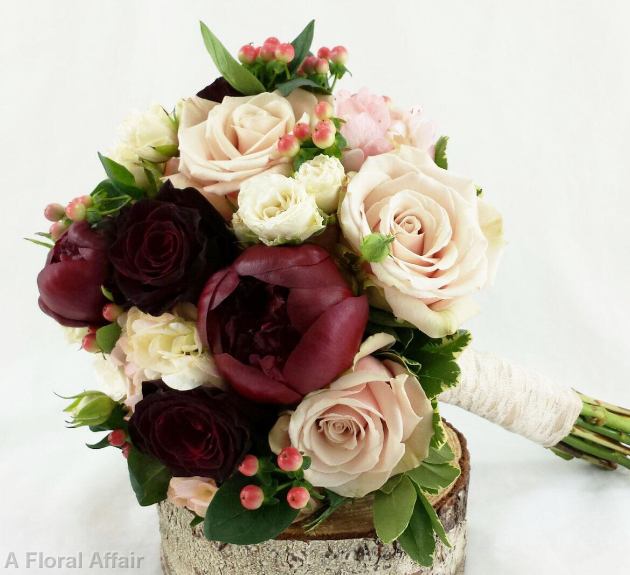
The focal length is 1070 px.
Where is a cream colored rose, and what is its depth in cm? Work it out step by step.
Location: (423, 238)
Edges: (381, 155), (465, 320)
Size in the image = √((465 − 381)² + (320 − 155)²) = 185 px
Real size ≈ 9.0 cm
Depth = focal length × real size / size in the image = 1070 × 9.0 / 185 = 52.1 cm
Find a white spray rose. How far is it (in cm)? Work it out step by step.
Location: (276, 210)
Edges: (239, 206), (323, 216)
Size in the image = √((323 − 239)² + (216 − 206)²) = 85 px
Real size ≈ 4.0 cm
Depth = focal length × real size / size in the image = 1070 × 4.0 / 85 = 50.4 cm
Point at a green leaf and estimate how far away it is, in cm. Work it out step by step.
Location: (243, 519)
Edges: (206, 514), (294, 519)
Size in the image = √((294 − 206)² + (519 − 514)²) = 88 px
Real size ≈ 4.3 cm
Depth = focal length × real size / size in the image = 1070 × 4.3 / 88 = 52.3 cm
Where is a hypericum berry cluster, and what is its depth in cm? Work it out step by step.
Location: (271, 484)
Edges: (241, 490), (304, 477)
Size in the image = √((304 − 241)² + (490 − 477)²) = 64 px
Real size ≈ 3.1 cm
Depth = focal length × real size / size in the image = 1070 × 3.1 / 64 = 51.8 cm
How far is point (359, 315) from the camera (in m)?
0.511
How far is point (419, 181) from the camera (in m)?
0.533
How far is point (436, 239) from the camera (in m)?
0.524
